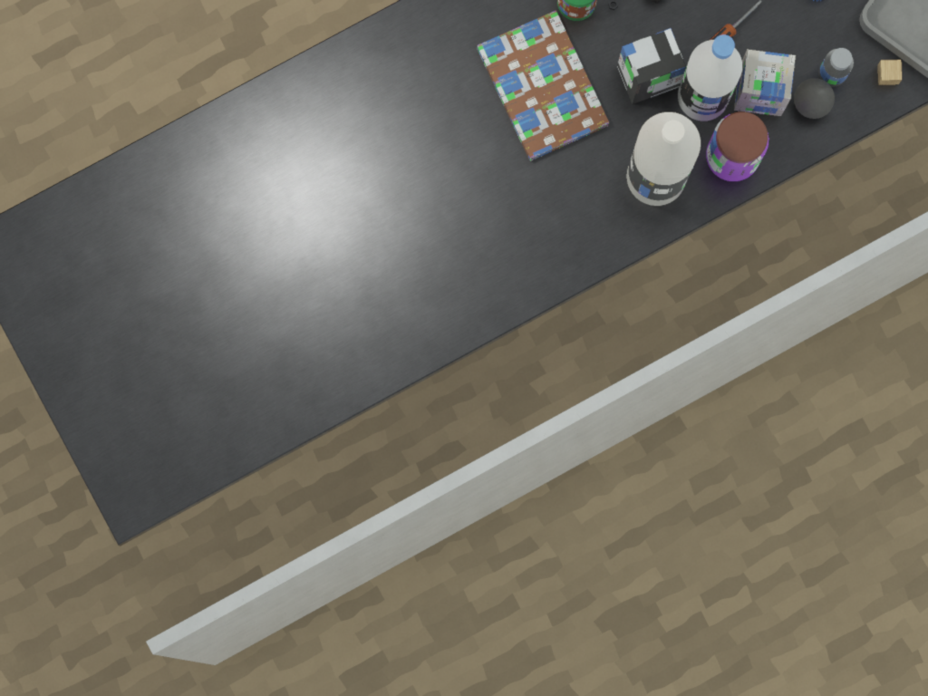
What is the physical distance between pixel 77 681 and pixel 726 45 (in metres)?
1.680

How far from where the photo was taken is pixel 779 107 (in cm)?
384.8

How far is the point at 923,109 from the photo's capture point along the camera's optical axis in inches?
182.72

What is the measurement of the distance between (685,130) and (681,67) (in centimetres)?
19.6

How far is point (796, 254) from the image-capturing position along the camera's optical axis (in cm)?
460.5

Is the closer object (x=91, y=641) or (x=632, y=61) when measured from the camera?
(x=632, y=61)

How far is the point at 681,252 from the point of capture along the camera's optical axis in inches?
181.30

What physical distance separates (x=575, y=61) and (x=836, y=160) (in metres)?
0.890

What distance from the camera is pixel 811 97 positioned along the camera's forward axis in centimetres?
384.6

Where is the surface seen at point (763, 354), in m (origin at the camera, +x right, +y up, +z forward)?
(0.499, -0.011, 4.375)

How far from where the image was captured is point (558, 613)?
451.9cm

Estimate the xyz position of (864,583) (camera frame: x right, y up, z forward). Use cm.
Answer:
(69.0, -40.6, 452.8)

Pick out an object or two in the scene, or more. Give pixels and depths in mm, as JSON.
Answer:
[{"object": "bottle", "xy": [710, 79], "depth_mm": 3694}, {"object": "box", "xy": [765, 82], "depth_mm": 3792}]

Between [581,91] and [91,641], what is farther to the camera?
[91,641]

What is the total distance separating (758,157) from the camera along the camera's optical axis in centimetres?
376.4

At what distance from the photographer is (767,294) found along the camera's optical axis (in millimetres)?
4595

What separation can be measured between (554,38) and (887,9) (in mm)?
502

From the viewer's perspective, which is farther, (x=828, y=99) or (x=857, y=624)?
(x=857, y=624)
